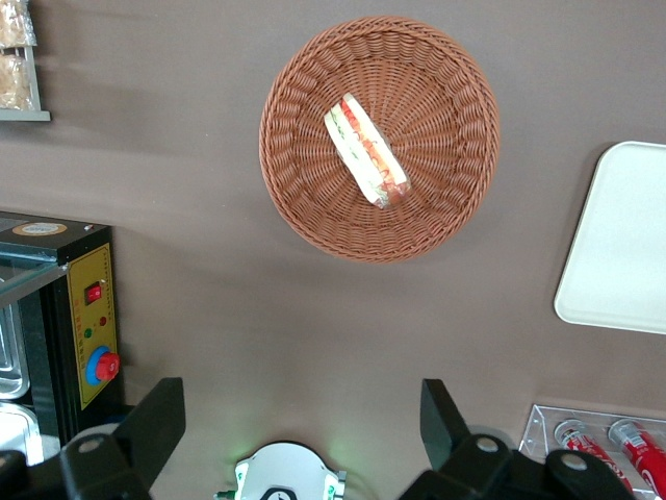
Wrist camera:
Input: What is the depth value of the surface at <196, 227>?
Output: 23.6in.
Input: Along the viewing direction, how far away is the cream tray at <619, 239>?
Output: 22.2in.
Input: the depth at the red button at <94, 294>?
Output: 22.8in.
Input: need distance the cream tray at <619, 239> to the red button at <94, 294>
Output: 29.6in.
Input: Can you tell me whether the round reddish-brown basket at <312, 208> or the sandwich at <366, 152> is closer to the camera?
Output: The sandwich.
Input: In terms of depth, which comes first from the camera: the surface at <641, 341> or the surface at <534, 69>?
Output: The surface at <534, 69>.
